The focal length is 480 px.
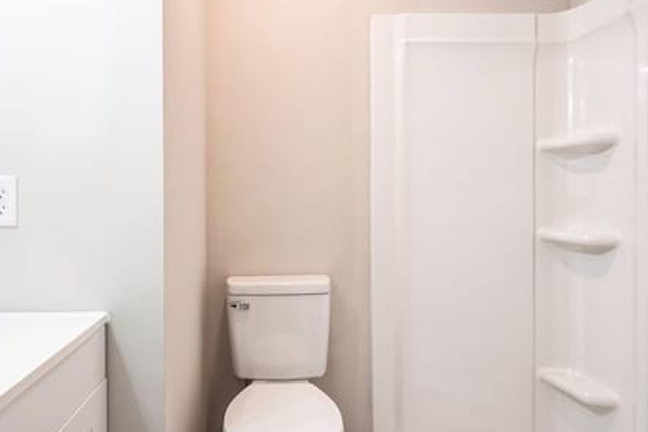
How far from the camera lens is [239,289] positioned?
192cm

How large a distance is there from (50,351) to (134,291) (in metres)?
0.31

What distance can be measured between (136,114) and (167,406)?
2.51 ft

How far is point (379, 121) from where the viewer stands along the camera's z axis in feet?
6.84

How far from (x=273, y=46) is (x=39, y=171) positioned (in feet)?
3.93

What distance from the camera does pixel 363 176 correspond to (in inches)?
83.5

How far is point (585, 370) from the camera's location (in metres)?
2.07

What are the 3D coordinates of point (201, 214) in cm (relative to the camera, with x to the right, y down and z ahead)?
(-50, -1, 189)

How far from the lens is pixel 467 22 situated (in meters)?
2.09

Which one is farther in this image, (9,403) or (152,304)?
(152,304)

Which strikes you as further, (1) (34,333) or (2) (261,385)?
(2) (261,385)

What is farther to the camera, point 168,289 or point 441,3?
point 441,3

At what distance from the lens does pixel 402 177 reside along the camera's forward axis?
2087mm

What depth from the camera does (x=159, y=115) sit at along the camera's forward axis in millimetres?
1177

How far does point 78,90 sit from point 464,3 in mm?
1691

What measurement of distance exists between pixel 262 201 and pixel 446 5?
117cm

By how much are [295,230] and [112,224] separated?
101cm

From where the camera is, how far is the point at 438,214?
2118mm

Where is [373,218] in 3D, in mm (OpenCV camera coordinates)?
(203, 11, 2102)

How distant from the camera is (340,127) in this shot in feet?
6.89

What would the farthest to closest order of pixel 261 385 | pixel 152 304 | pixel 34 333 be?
pixel 261 385 > pixel 152 304 > pixel 34 333

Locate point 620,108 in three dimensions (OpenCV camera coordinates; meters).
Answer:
(1.08, -0.40, 1.89)

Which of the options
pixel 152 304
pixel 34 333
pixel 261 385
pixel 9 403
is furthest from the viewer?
pixel 261 385
